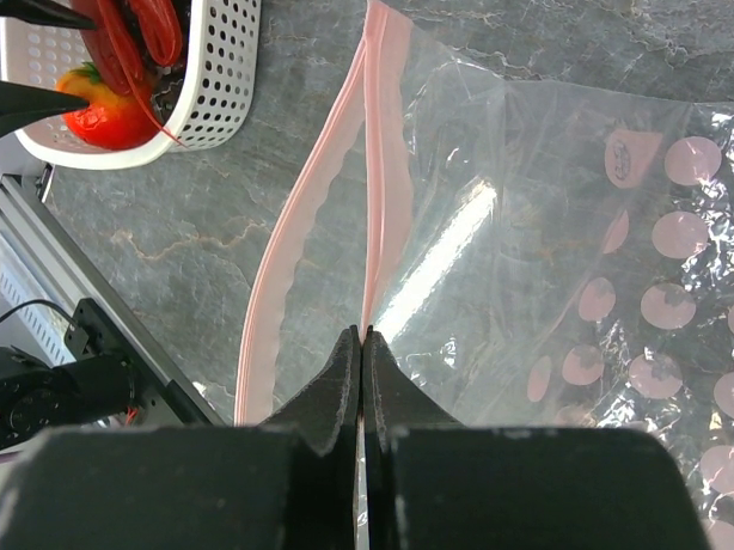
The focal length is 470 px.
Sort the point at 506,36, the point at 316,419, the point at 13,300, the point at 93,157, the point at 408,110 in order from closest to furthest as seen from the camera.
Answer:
the point at 316,419, the point at 506,36, the point at 408,110, the point at 93,157, the point at 13,300

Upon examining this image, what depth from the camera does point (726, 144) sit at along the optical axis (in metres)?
0.246

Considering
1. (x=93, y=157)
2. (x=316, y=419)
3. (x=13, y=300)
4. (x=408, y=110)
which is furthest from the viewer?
(x=13, y=300)

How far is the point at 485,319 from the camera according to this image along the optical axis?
12.26 inches

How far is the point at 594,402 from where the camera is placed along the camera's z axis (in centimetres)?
28.3

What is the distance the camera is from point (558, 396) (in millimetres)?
292

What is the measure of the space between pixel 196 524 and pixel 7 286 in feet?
2.361

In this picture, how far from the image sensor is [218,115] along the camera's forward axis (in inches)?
13.90

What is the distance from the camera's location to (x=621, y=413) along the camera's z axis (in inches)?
10.91

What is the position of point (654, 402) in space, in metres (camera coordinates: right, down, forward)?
(0.168, 0.074, 0.269)

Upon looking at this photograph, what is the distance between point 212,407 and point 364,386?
1.259ft

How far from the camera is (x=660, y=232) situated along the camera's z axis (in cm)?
26.2

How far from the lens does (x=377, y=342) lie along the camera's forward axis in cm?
13.0

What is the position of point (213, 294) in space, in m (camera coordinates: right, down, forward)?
(-0.141, 0.018, 0.428)

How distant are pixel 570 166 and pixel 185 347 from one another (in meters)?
0.369

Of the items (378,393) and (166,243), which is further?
(166,243)

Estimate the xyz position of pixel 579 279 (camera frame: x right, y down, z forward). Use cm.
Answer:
(12.9, 0.3, 28.3)

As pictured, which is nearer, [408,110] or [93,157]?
[408,110]

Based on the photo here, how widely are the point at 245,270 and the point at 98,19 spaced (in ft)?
0.710

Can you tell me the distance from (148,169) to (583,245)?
39.6 centimetres

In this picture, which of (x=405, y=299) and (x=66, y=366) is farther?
(x=66, y=366)

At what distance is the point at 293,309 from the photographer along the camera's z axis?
38.7cm

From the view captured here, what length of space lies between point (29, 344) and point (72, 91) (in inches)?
14.43
